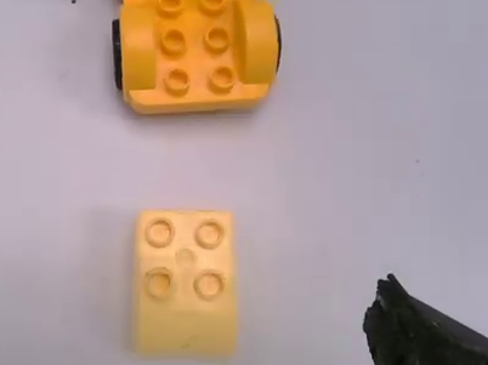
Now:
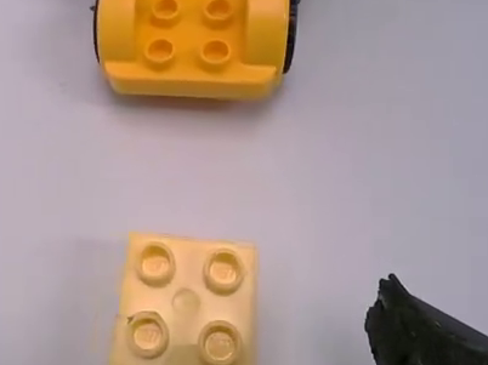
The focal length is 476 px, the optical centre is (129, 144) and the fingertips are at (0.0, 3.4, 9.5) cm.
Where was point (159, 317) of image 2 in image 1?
[167, 270]
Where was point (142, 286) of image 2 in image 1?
[151, 248]
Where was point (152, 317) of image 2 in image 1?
[162, 271]
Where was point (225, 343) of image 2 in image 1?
[214, 284]
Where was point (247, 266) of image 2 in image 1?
[227, 227]
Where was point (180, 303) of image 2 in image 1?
[180, 259]
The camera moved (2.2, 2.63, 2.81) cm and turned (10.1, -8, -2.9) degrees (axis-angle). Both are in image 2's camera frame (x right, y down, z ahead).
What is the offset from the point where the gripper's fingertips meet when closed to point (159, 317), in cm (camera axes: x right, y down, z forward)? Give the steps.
Same point in image 1: (167, 270)
Lens distortion: small
Corrected for the turn = (167, 270) rotated by (-10.1, 8, 2.9) degrees = (231, 373)
Parallax in x = 231 - 159 = 72 px
Pixels from centre = 231 - 129 = 102 px
Depth = (focal length × move right - pixels from centre × move ahead) / parallax = (476 × 2.2 - 102 × 2.81) / 72 = (1047.2 - 286.62) / 72 = 760.58 / 72 = 10.6 cm
Right of the camera = (x - centre x) × depth / focal length = (159 - 129) × 10.6 / 476 = 0.7 cm
Down from the camera = (y - centre y) × depth / focal length = (317 - 144) × 10.6 / 476 = 3.9 cm
From the fingertips = (right, down, depth) - fingertips = (0.7, 3.9, 10.6) - (0.0, 3.4, 9.5) = (0.7, 0.5, 1.1) cm
Would closing now pinch that exact spot? maybe
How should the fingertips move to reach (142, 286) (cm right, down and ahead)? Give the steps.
Same point in image 1: (151, 248)
Lens distortion: small
Corrected for the turn = (151, 248) rotated by (-10.1, 8, 2.9) degrees = (214, 346)
Parallax in x = 214 - 142 = 72 px
Pixels from centre = 214 - 129 = 85 px
Depth = (focal length × move right - pixels from centre × move ahead) / parallax = (476 × 2.2 - 85 × 2.81) / 72 = (1047.2 - 238.85) / 72 = 808.35 / 72 = 11.2 cm
Right of the camera = (x - centre x) × depth / focal length = (142 - 129) × 11.2 / 476 = 0.3 cm
Down from the camera = (y - centre y) × depth / focal length = (286 - 144) × 11.2 / 476 = 3.3 cm
From the fingertips = (right, down, depth) - fingertips = (0.3, 3.3, 11.2) - (0.0, 3.4, 9.5) = (0.3, -0.1, 1.7) cm
Would closing now pinch that exact spot? no
